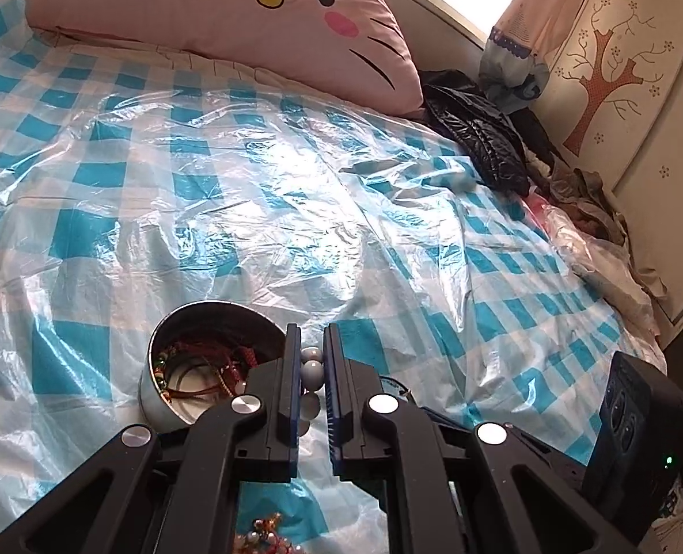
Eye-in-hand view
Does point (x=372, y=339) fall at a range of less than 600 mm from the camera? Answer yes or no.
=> Yes
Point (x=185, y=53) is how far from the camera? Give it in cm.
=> Approx. 61.9 cm
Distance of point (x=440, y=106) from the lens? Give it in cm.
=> Approx. 97.6 cm
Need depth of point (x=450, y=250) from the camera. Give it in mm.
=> Approx. 485 mm
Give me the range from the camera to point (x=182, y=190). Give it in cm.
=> Approx. 34.2 cm
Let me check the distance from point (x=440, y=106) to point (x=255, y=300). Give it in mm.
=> Approx. 954 mm
